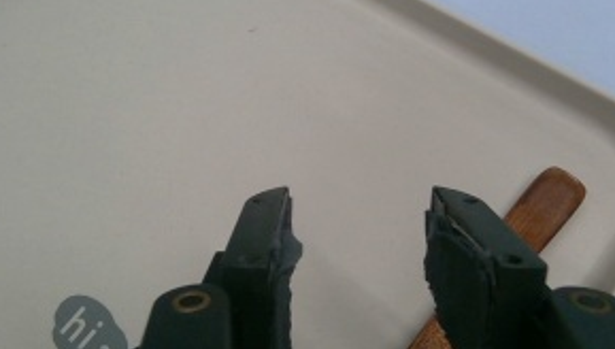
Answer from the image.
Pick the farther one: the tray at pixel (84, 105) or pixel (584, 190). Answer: the tray at pixel (84, 105)
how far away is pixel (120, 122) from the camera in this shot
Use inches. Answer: about 8 in
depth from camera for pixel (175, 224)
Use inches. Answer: about 7 in
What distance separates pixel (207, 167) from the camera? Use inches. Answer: about 7 in
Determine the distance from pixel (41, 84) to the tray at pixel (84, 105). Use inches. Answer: about 1 in
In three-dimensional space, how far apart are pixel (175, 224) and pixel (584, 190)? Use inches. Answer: about 6 in
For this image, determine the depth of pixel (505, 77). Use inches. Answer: about 7 in
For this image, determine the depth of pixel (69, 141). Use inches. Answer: about 8 in
